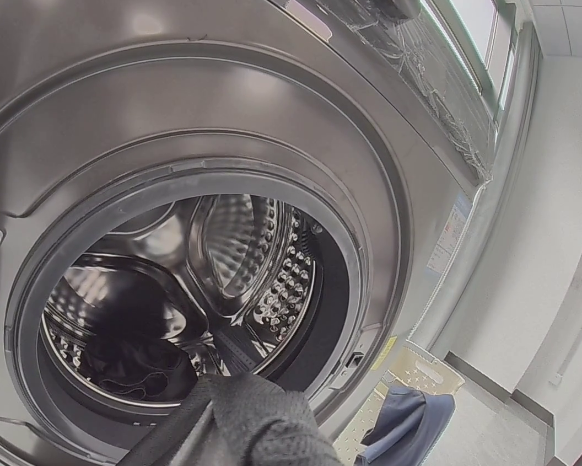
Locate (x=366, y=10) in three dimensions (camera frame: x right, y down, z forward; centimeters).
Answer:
(6.0, -15.8, 17.4)

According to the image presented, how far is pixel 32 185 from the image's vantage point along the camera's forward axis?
11.5cm

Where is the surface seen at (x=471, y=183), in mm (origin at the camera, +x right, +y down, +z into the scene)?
(236, -63, 346)

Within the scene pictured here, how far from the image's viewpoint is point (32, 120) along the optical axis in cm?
10.4

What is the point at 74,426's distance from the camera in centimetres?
16.8

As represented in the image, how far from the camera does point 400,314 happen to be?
0.353 m

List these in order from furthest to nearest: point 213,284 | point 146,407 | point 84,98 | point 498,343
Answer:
point 498,343 > point 213,284 > point 146,407 > point 84,98

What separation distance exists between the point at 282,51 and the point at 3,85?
15.6 centimetres

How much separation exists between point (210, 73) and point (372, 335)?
0.322m

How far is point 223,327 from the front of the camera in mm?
573

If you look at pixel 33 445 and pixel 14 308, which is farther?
pixel 33 445

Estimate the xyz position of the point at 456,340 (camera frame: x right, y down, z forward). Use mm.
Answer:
(1355, 849, 2119)

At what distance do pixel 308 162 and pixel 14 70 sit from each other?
19.2 centimetres

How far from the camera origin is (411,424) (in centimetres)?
53.8

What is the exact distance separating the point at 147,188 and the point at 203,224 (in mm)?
335

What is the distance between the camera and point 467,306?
6.882 ft

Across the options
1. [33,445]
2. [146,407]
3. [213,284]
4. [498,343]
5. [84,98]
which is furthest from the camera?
[498,343]

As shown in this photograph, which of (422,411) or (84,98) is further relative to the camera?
(422,411)

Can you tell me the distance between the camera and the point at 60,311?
0.390m

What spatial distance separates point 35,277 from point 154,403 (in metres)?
0.252

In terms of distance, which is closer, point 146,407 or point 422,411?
point 146,407

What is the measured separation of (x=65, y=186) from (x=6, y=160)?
0.036 metres

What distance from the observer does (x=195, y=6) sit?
0.404ft
